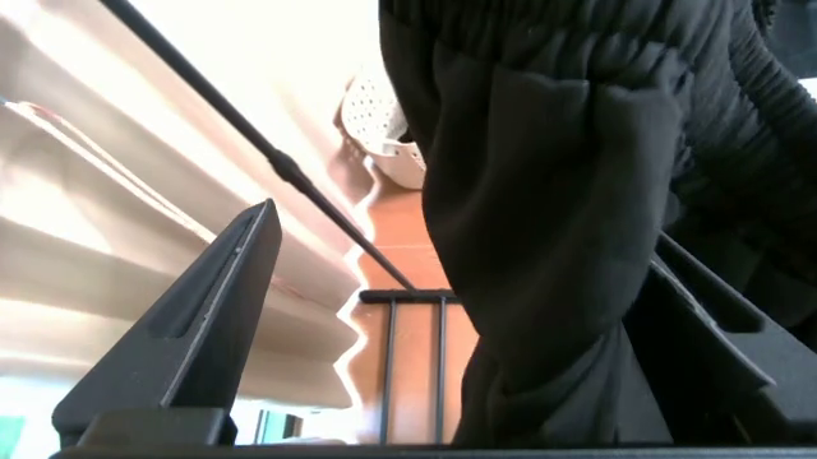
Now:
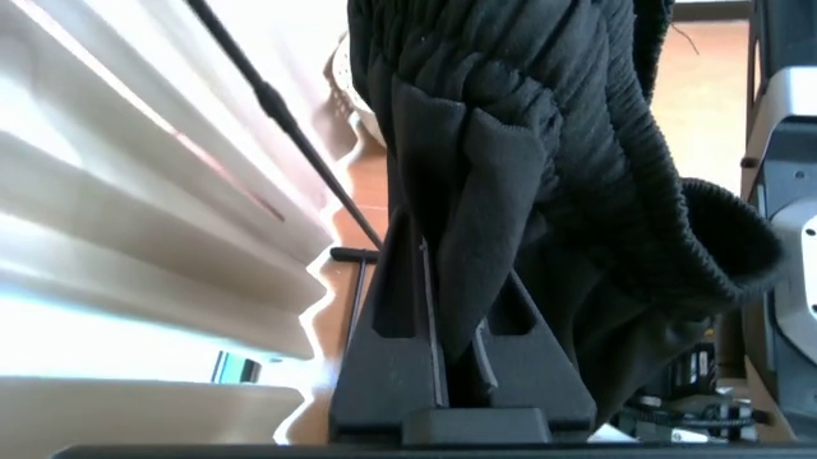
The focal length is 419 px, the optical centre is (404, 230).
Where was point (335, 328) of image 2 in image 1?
[371, 371]
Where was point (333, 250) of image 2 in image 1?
[362, 293]
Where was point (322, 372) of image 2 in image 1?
[362, 419]
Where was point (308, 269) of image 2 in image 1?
[338, 315]
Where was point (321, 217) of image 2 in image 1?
[346, 263]
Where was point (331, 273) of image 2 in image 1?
[361, 317]
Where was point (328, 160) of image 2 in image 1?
[347, 205]
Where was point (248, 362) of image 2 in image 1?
[289, 418]
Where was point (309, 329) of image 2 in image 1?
[345, 376]
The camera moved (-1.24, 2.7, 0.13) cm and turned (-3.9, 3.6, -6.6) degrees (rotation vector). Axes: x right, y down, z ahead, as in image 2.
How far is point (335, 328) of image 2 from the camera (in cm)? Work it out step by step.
Same point in image 1: (371, 371)
Lens distortion: small
Without the rotation = (371, 371) rotated by (3.9, -3.6, 6.6) degrees = (331, 335)
Shift in y = 335 − 328 = 7 px, too small to triangulate
Depth by eye ≈ 132.7 cm
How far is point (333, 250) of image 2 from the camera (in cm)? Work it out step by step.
Same point in image 1: (362, 293)
Lens distortion: small
Without the rotation = (362, 293) rotated by (3.9, -3.6, 6.6) degrees = (330, 258)
Shift in y = 258 − 250 = 8 px, too small to triangulate
Depth by eye ≈ 140.0 cm
